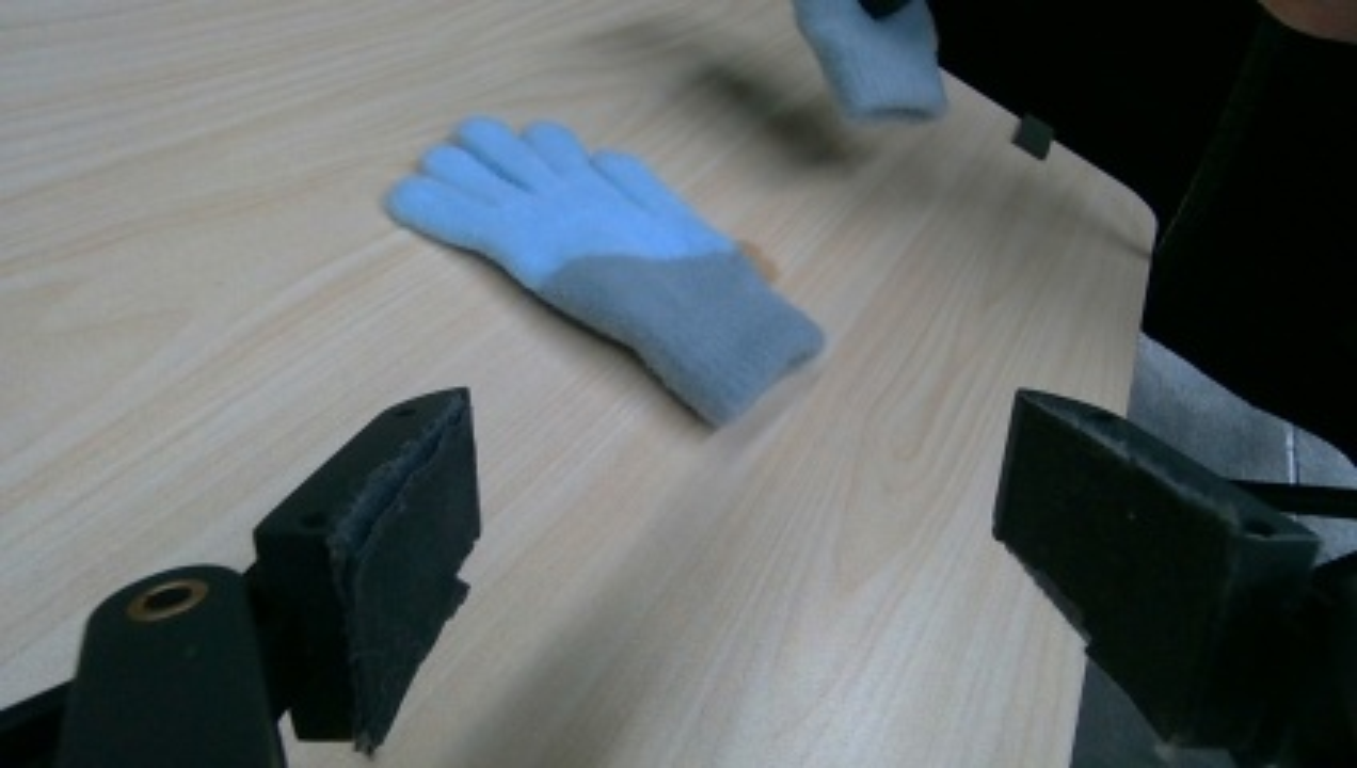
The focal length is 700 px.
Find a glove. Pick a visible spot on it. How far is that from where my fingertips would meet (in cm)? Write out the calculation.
Where the fingertips would meet: pixel (737, 430), depth ≈ 11.4 cm
Glove: pixel (561, 212), depth ≈ 21.3 cm
Ahead = object depth - fingertip depth = 21.3 - 11.4 = 9.9 cm
Right of the fingertips ≈ -4.6 cm
Down from the fingertips ≈ -6.0 cm
Total distance = √(ahead² + right² + down²) = √(9.9² + (-4.6)² + (-6.0)²) = 12.5 cm
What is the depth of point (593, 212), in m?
0.218
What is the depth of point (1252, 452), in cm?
145.2
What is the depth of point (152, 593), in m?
0.062
